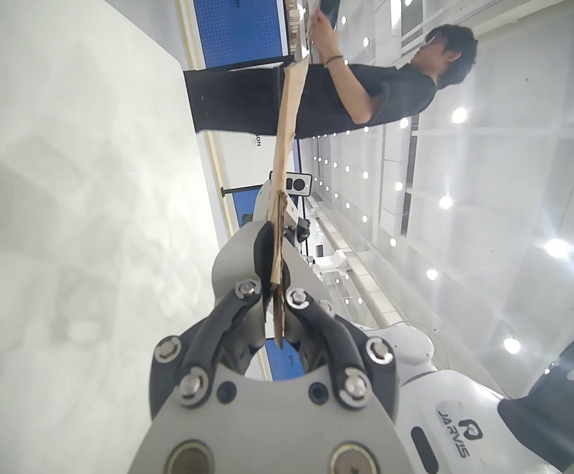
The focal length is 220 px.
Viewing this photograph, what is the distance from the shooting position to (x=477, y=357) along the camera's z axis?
3.50 m

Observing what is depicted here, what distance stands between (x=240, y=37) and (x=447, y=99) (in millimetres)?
3146

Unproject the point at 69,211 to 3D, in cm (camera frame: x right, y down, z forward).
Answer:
(-21.2, -2.6, 18.9)

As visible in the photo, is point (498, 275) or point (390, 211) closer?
point (498, 275)

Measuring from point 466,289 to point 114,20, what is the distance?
476.2cm

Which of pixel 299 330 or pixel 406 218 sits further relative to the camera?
pixel 406 218

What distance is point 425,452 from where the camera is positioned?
0.32 metres

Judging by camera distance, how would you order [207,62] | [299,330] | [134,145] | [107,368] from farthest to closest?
1. [207,62]
2. [134,145]
3. [107,368]
4. [299,330]

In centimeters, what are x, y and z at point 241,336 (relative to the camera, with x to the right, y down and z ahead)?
(-1.8, 3.9, 8.3)

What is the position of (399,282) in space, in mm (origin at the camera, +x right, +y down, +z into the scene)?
(2613, 1059, 5066)

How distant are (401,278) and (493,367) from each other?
7.219 feet

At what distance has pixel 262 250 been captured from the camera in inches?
4.36

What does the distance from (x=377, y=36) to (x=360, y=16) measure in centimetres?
69.0

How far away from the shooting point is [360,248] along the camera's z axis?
6.42 metres

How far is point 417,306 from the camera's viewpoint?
4.65m

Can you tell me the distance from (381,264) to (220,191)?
445.7cm

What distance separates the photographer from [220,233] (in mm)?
2812

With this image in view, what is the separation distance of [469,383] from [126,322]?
1.977 ft

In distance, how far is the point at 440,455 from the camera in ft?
0.98

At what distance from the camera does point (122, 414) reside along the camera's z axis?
8.59 inches

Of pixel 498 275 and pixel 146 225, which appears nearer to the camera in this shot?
pixel 146 225

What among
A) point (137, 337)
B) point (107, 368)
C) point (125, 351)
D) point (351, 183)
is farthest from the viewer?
point (351, 183)

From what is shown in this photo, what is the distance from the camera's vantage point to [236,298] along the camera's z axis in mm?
85
